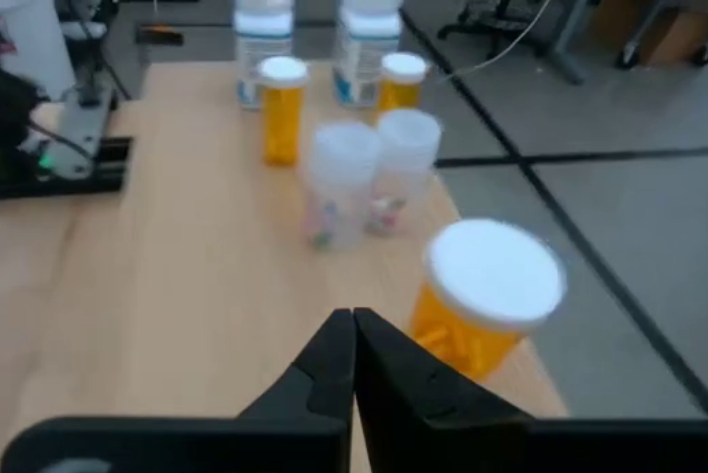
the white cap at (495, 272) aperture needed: 2 inches
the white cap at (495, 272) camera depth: 6 inches
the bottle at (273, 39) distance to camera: 11 inches
